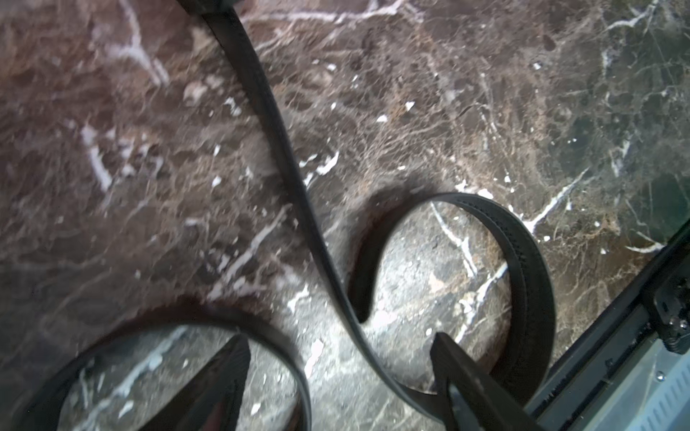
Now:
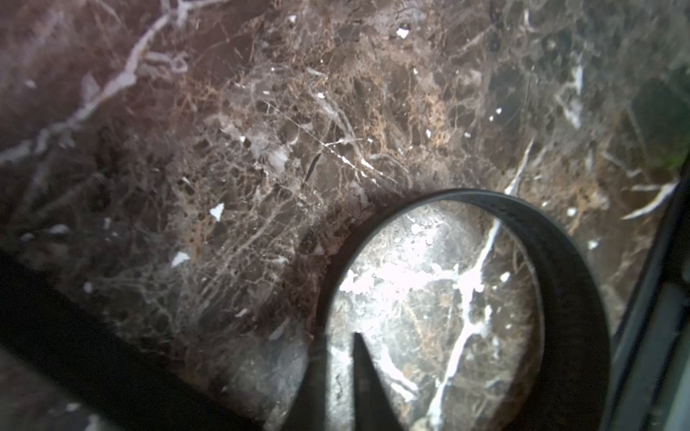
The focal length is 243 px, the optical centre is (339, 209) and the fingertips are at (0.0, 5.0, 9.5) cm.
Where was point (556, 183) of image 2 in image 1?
[593, 201]
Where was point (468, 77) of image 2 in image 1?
[564, 111]
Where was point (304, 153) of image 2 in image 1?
[463, 100]
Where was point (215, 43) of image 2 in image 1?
[440, 17]
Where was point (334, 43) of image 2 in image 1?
[499, 51]
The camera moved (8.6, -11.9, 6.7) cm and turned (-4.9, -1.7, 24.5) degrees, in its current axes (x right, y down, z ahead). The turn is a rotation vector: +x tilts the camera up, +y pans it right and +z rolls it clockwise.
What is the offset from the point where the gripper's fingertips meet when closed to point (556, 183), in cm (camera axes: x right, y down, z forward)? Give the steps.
In image 1: (593, 201)
Lens distortion: small
Without the rotation = (593, 201) rotated by (4.9, 1.7, -24.5) degrees = (583, 67)
Parallax in y = 67 − 183 = -116 px
Pixels from centre = 67 − 209 = -142 px
Depth = (focal length × move down − pixels from centre × move ahead) ÷ parallax = (243 × (-11.9) − (-142) × 6.7) ÷ (-116) = (-2891.7 − (-951.4)) ÷ (-116) = -1940.3 ÷ (-116) = 16.7 cm
Right of the camera = (x − centre x) × depth ÷ focal length = (556 − 339) × 16.7 ÷ 243 = 14.9 cm
Down from the camera = (y − centre y) × depth ÷ focal length = (183 − 209) × 16.7 ÷ 243 = -1.8 cm
From the fingertips = (right, down, depth) − fingertips = (14.9, -1.8, 16.7) − (0.0, 5.0, 9.5) = (14.9, -6.8, 7.2) cm
Is that point where the fingertips would close? no
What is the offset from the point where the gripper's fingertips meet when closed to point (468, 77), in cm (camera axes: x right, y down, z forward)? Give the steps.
In image 1: (564, 111)
Lens distortion: small
Without the rotation = (564, 111) rotated by (4.9, 1.7, -24.5) degrees = (520, -12)
Parallax in y = -12 − 77 = -89 px
Pixels from centre = -12 − 209 = -221 px
Depth = (focal length × move down − pixels from centre × move ahead) ÷ parallax = (243 × (-11.9) − (-221) × 6.7) ÷ (-89) = (-2891.7 − (-1480.7)) ÷ (-89) = -1411 ÷ (-89) = 15.9 cm
Right of the camera ≈ 8.5 cm
Down from the camera ≈ -8.1 cm
From the fingertips = (right, down, depth) − fingertips = (8.5, -8.1, 15.9) − (0.0, 5.0, 9.5) = (8.5, -13.1, 6.4) cm
Is that point where the fingertips would close? no
